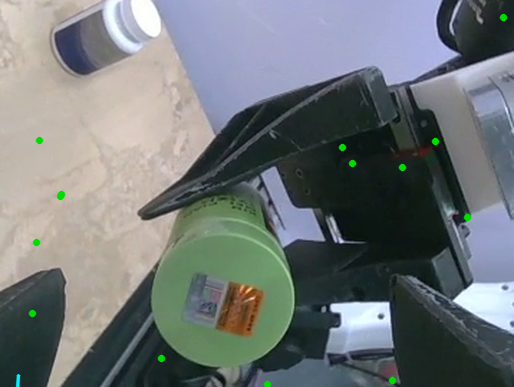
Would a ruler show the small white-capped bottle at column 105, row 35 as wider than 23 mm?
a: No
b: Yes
b: Yes
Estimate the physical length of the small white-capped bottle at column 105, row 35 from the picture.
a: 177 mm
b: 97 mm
b: 97 mm
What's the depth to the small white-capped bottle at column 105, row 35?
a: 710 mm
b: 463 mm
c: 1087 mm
b: 463 mm
